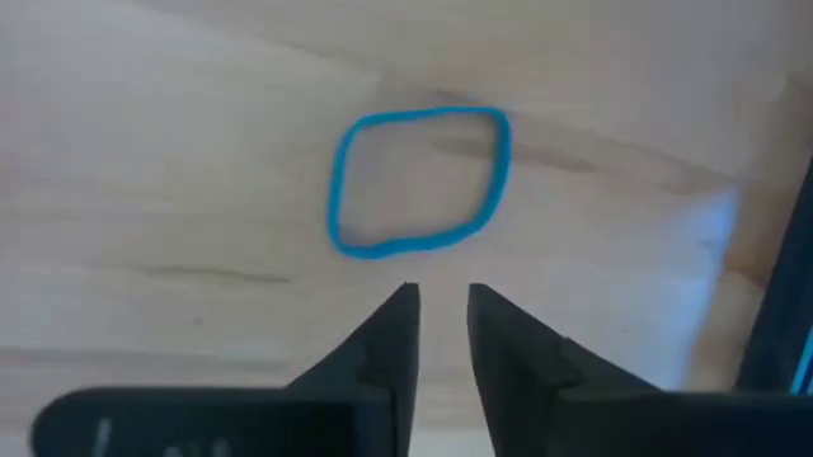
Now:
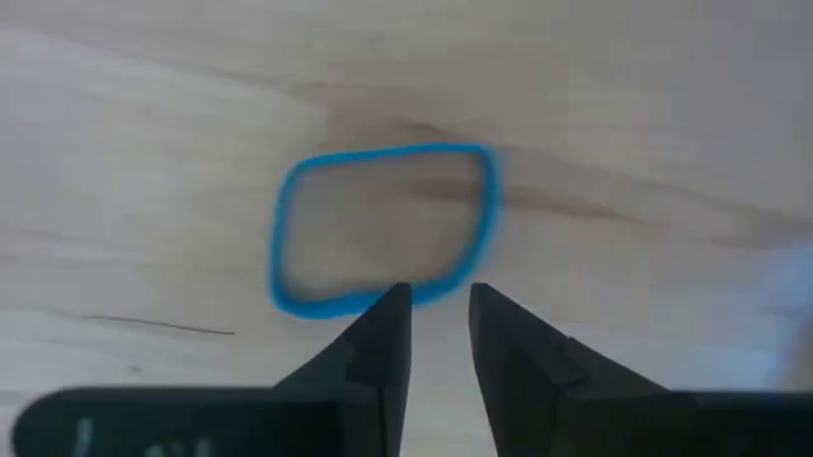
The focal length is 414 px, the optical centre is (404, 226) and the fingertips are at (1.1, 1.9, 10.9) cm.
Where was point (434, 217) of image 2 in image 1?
[459, 171]
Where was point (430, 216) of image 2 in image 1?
[456, 170]
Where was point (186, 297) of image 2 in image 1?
[254, 247]
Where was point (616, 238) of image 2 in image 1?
[595, 187]
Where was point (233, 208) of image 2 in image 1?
[298, 163]
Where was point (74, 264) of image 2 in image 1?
[154, 218]
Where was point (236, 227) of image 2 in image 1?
[301, 180]
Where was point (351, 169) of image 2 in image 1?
[396, 128]
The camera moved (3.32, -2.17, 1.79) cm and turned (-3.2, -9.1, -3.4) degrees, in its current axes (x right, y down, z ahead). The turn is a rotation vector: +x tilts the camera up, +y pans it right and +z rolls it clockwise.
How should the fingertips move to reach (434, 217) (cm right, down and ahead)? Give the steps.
Match in image 1: (459, 171)
Lens distortion: small
Without the rotation = (459, 171) rotated by (3.2, 9.1, 3.4) degrees = (533, 150)
Parallax in x = 533 - 434 = 99 px
Pixels from centre = 533 - 404 = 129 px
Depth = (focal length · move right - pixels from centre · move ahead) / parallax = (414 · 3.32 - 129 · 1.79) / 99 = (1374.48 - 230.91) / 99 = 1143.57 / 99 = 11.6 cm
Right of the camera = (x - centre x) · depth / focal length = (434 - 404) · 11.6 / 414 = 0.8 cm
Down from the camera = (y - centre y) · depth / focal length = (217 - 226) · 11.6 / 414 = -0.3 cm
Offset = (right, down, depth) - fingertips = (0.8, -0.3, 11.6) - (1.1, 1.9, 10.9) = (-0.3, -2.2, 0.7) cm
If I closed now, would that point be between the fingertips? maybe
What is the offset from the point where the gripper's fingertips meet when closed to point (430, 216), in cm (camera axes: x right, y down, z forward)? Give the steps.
Match in image 1: (456, 170)
Lens distortion: small
Without the rotation = (456, 170) rotated by (3.2, 9.1, 3.4) degrees = (530, 149)
Parallax in x = 530 - 430 = 100 px
Pixels from centre = 530 - 404 = 126 px
Depth = (focal length · move right - pixels from centre · move ahead) / parallax = (414 · 3.32 - 126 · 1.79) / 100 = (1374.48 - 225.54) / 100 = 1148.94 / 100 = 11.5 cm
Right of the camera = (x - centre x) · depth / focal length = (430 - 404) · 11.5 / 414 = 0.7 cm
Down from the camera = (y - centre y) · depth / focal length = (216 - 226) · 11.5 / 414 = -0.3 cm
Offset = (right, down, depth) - fingertips = (0.7, -0.3, 11.5) - (1.1, 1.9, 10.9) = (-0.4, -2.2, 0.6) cm
If I closed now, would that point be between the fingertips? no
